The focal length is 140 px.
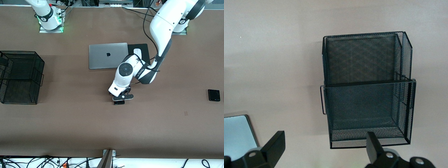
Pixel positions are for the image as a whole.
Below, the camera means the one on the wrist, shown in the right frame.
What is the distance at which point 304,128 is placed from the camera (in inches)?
22.78

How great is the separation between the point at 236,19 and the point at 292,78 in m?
0.270

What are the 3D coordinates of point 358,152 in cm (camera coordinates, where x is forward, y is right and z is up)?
(60.6, 10.0, -30.1)

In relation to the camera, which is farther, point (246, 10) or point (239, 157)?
point (239, 157)

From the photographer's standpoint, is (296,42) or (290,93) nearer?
(296,42)

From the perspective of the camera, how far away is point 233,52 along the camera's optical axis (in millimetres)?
498

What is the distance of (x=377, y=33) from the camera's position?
467 millimetres

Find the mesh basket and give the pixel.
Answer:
[368,102]

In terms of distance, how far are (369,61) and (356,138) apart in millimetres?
267

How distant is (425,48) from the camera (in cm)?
48.7

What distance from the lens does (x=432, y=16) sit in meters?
0.459

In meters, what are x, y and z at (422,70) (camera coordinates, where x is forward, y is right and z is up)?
(0.507, 0.319, 0.049)

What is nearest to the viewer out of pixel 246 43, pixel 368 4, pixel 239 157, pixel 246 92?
pixel 368 4

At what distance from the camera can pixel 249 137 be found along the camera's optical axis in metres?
0.585

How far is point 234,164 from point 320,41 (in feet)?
1.434

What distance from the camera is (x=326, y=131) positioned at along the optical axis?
1.905ft

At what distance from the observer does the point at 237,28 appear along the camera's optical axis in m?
0.476

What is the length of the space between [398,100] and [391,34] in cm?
22.8
